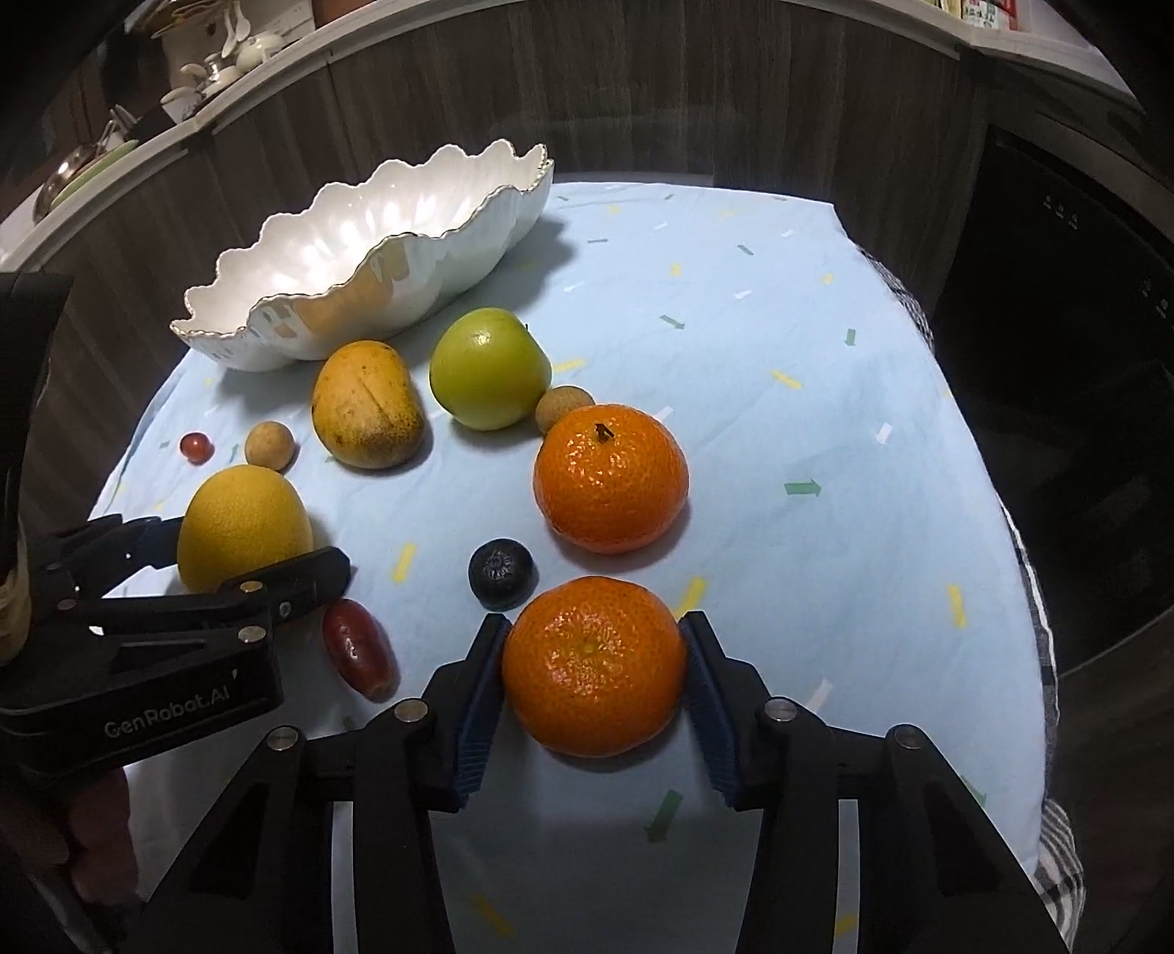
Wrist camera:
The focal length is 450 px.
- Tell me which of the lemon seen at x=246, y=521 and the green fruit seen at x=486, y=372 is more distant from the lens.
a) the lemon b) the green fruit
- b
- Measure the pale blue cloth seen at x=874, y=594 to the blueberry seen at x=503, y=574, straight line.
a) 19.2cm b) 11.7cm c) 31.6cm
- b
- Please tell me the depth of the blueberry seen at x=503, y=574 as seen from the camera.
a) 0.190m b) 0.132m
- b
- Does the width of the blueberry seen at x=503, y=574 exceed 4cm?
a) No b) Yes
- a
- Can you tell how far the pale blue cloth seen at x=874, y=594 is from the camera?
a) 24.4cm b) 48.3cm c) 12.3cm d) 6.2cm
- c
